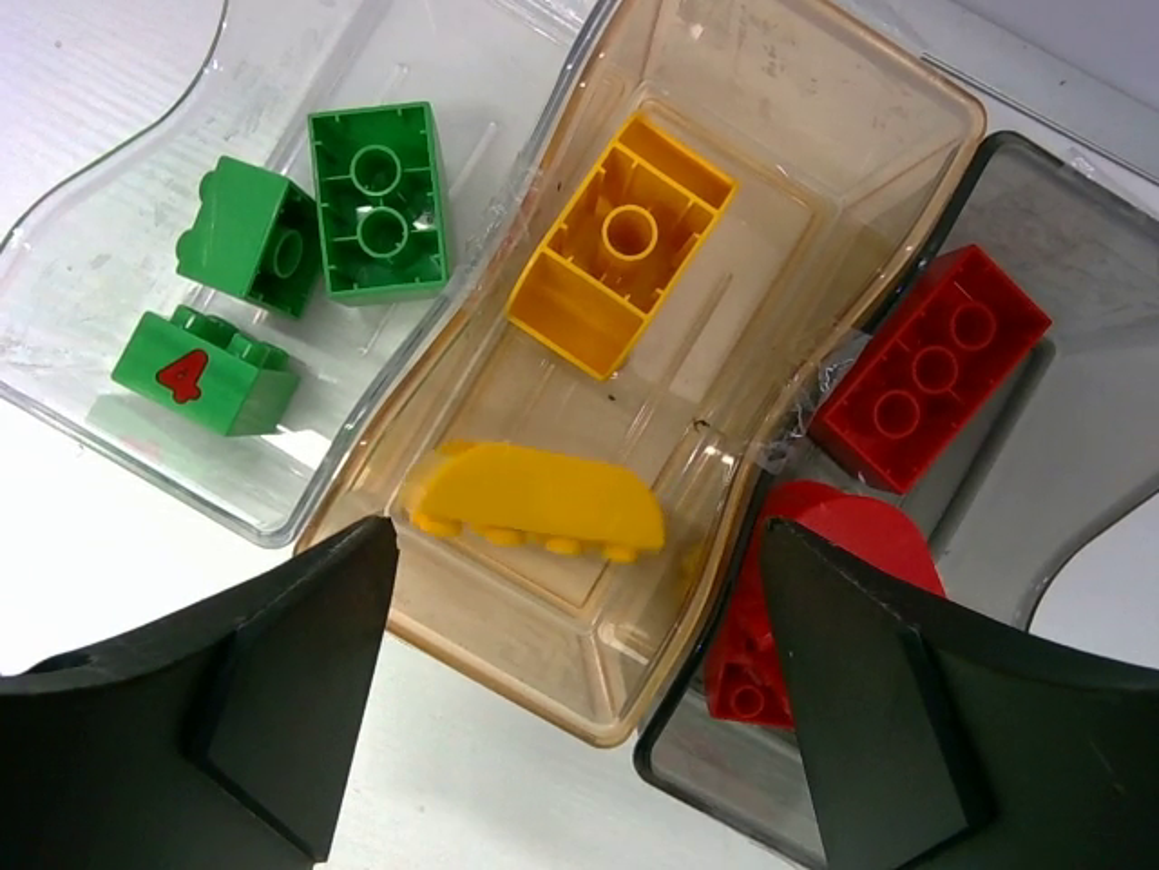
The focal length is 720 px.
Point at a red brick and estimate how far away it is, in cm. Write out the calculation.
Location: (929, 368)
Edge pixels: (843, 467), (1007, 276)
Apparent size = √((1007 - 843)² + (467 - 276)²) = 252 px
Actual size ≈ 6.6 cm
Distance from the camera = focal length × actual size / apparent size = 720 × 6.6 / 252 = 18.9 cm
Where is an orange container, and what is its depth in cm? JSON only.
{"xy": [544, 653], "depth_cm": 17.2}
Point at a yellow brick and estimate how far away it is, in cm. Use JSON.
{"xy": [620, 245], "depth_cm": 17.3}
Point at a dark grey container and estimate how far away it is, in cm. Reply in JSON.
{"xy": [1069, 454], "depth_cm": 22.1}
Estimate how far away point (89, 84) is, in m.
0.201
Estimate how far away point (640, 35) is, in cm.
16.4
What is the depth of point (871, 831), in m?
0.092
